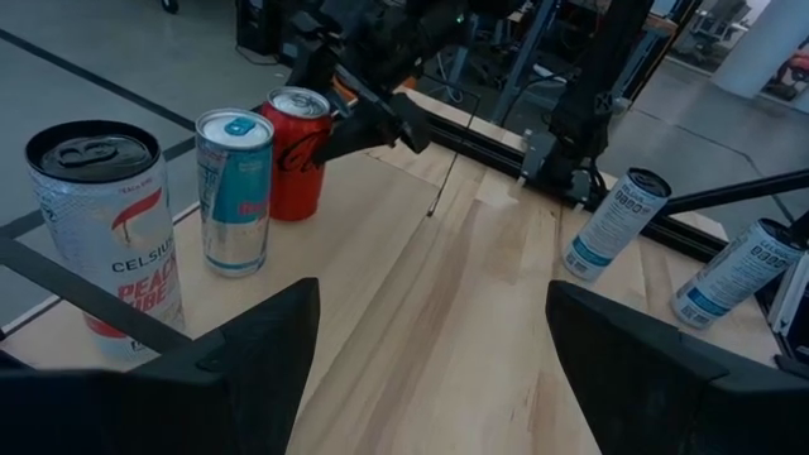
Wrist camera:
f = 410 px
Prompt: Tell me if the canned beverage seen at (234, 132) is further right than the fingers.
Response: No

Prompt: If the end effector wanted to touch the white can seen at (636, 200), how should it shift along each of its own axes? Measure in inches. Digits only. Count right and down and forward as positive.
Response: +10.0, +2.8, +14.2

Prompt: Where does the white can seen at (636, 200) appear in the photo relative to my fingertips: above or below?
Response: Above

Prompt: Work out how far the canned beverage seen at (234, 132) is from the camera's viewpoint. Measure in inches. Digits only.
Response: 11.2

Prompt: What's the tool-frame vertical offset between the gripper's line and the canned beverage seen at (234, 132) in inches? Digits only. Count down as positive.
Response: -0.9

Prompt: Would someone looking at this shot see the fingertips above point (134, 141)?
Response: No

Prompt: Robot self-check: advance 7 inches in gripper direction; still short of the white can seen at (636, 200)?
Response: Yes

